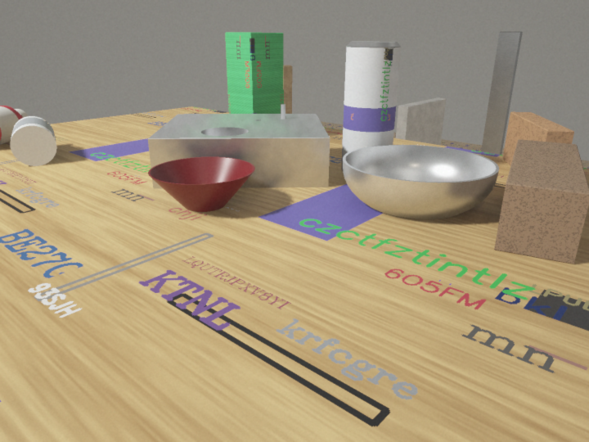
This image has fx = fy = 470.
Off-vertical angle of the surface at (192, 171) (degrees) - 40 deg
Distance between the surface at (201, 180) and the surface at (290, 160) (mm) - 86 mm
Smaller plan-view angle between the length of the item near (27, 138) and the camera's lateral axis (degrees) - 63 deg
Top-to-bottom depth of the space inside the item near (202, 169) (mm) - 28 mm
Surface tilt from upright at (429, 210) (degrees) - 39 deg
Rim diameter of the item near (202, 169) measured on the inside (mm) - 87 mm
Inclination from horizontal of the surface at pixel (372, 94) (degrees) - 90 deg
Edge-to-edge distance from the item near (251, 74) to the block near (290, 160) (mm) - 44 mm
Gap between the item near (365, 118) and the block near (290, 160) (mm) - 20 mm
